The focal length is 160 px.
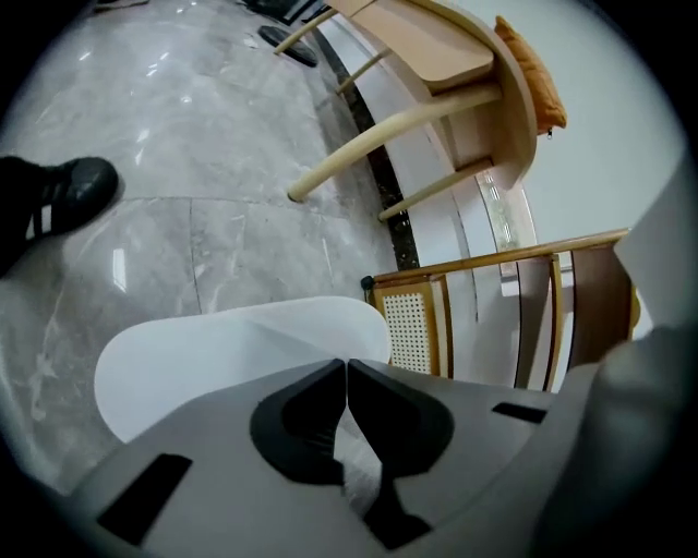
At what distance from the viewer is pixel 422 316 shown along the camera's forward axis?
0.364 m

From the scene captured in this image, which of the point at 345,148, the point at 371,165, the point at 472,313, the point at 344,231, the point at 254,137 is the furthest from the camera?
the point at 371,165

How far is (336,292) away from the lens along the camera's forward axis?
39.4 cm

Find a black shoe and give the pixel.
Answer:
(61, 196)

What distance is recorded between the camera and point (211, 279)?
201mm

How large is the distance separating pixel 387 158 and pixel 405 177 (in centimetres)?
13.5

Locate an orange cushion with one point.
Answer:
(531, 75)

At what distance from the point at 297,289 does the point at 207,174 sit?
26.6cm

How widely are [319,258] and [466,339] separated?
0.632 m

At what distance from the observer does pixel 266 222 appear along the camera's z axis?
0.283 m

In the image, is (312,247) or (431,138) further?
(431,138)

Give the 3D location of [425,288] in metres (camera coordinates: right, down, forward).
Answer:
(0.180, 0.020, 0.352)

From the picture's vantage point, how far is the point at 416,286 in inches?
14.38

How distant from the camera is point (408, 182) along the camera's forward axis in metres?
0.601

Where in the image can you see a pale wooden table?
[436,49]

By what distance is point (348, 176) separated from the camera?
20.68 inches

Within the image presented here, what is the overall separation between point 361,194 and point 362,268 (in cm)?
29.1

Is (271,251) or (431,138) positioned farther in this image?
(431,138)

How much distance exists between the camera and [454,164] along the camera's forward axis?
364 mm

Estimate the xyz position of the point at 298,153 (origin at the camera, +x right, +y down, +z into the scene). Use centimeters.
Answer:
(-12.6, -33.4, 36.4)
